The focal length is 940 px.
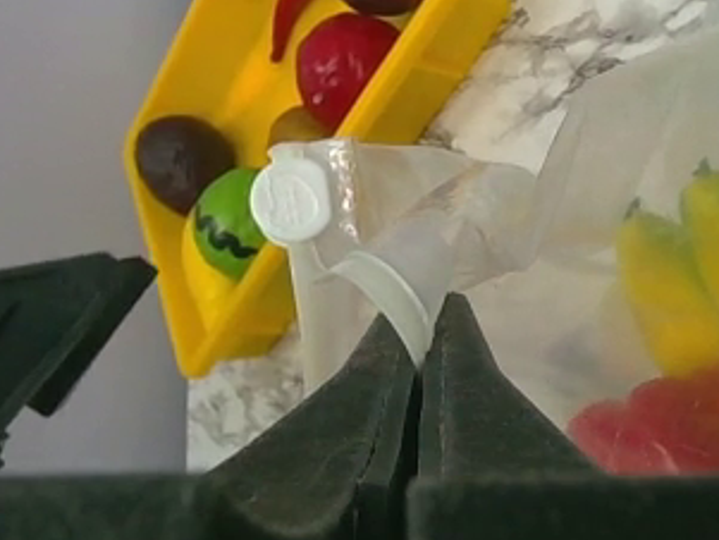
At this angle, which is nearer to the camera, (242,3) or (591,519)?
(591,519)

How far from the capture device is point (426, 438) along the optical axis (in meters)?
0.09

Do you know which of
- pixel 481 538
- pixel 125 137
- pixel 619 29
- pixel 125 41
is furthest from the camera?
pixel 125 41

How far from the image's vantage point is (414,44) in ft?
1.64

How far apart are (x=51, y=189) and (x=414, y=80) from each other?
43.8cm

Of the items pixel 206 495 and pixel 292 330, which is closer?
pixel 206 495

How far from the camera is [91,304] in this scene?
0.33m

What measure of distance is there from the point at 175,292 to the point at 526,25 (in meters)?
0.36

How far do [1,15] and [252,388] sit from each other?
0.40 metres

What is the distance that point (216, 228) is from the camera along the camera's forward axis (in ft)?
2.08

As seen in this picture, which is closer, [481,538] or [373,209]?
[481,538]

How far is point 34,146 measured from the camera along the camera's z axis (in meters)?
0.85

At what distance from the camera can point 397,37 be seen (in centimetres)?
55.8

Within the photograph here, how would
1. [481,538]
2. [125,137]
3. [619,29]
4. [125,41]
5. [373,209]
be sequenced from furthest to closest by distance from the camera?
[125,41] → [125,137] → [619,29] → [373,209] → [481,538]

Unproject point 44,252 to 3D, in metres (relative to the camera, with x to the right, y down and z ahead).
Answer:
(-0.268, -0.017, 0.842)

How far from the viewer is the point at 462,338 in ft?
0.41

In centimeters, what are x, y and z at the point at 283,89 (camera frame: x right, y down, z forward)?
(-5.8, -14.0, 73.2)

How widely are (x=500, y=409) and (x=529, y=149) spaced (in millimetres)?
426

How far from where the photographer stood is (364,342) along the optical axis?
0.12 meters

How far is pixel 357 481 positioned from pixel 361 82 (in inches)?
18.93

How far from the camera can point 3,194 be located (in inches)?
32.60

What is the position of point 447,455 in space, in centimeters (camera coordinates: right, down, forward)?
(0.8, 1.7, 8.7)

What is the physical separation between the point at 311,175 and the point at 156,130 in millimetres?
612
